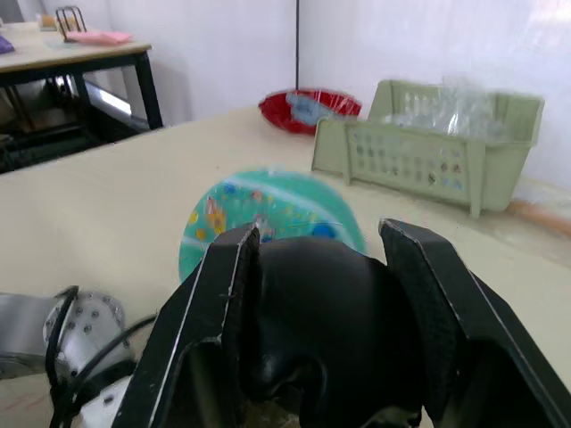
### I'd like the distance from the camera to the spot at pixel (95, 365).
I'd say 25.7 cm.

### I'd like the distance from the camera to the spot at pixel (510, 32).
I'd say 63.5 cm.

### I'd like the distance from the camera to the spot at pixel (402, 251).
I'd say 7.8 cm.

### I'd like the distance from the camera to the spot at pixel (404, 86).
I'd say 71.0 cm.

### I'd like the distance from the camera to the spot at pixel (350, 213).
I'd say 31.9 cm.

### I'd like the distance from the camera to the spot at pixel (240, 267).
I'd say 7.0 cm.

